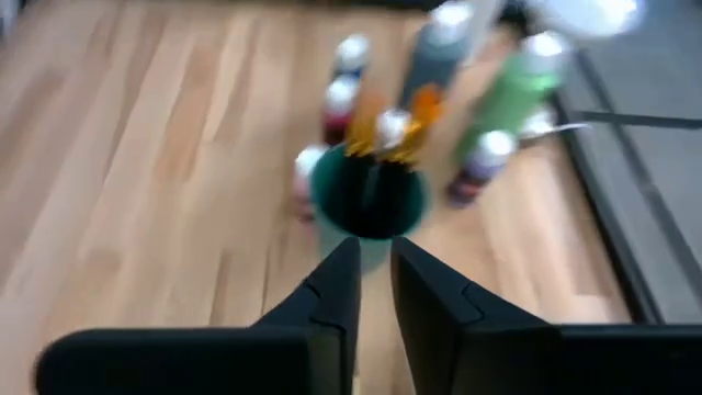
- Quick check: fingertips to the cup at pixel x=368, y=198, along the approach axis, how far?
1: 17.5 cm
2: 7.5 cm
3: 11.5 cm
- 1
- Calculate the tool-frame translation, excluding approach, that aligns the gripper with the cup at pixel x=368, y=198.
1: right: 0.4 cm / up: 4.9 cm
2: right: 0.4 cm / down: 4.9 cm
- 2
